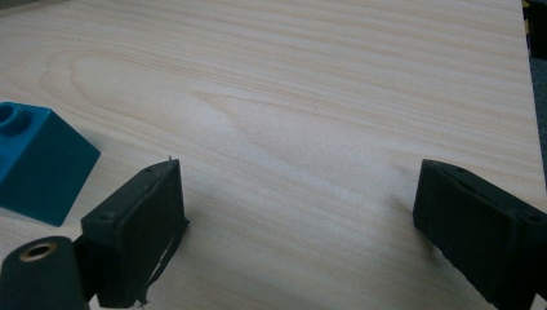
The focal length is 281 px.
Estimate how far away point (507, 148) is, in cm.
11.3
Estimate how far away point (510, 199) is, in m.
0.064
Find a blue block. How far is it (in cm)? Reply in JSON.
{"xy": [39, 161], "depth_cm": 8.7}
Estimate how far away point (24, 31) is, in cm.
15.3
